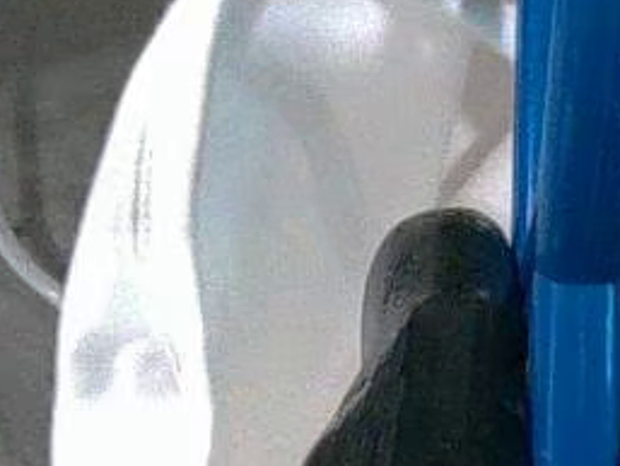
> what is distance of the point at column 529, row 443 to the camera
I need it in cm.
Around 6.6 centimeters.
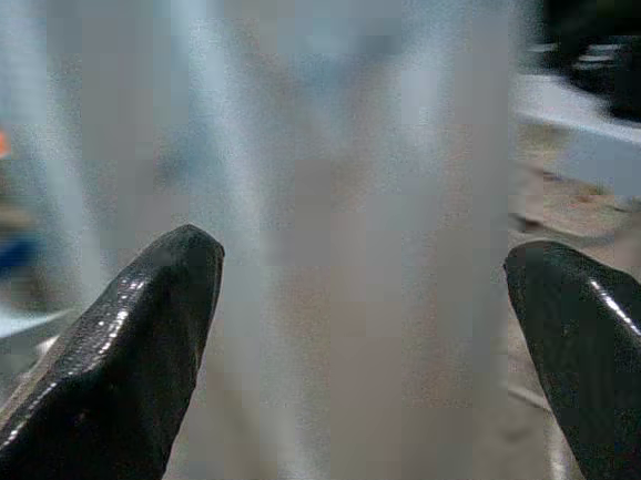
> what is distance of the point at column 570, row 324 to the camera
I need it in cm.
Around 7.7 centimeters.
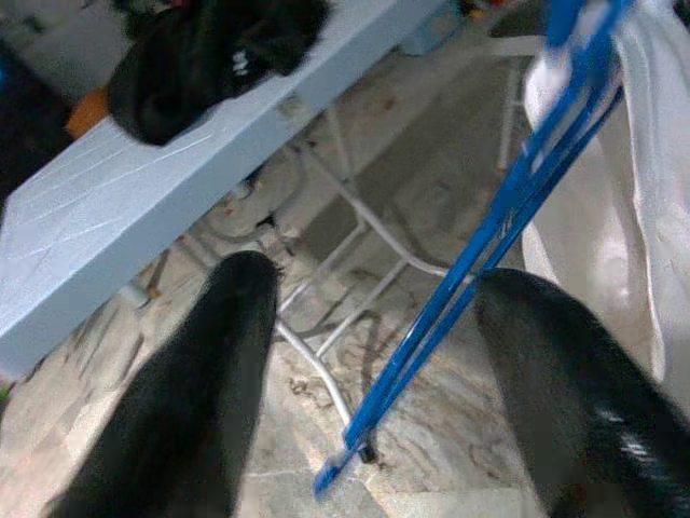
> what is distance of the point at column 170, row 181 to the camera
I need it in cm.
Around 47.2 centimeters.
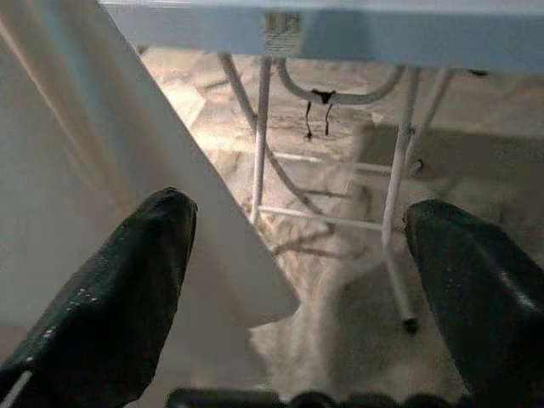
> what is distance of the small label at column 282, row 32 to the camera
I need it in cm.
Around 30.4 centimeters.
